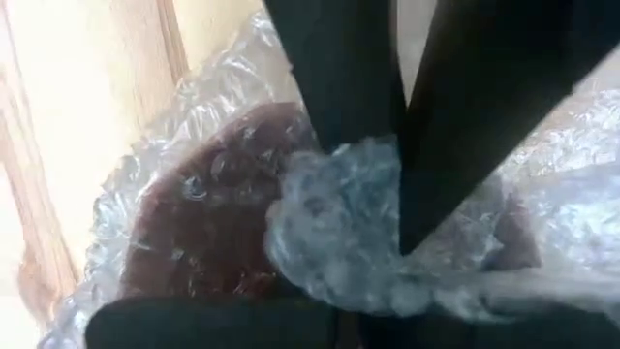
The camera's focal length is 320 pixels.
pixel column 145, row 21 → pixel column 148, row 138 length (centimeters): 5.7
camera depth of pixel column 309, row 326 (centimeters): 3.5
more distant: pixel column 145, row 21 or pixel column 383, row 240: pixel column 145, row 21
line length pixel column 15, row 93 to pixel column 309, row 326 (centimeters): 19.9
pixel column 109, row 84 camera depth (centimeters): 15.6
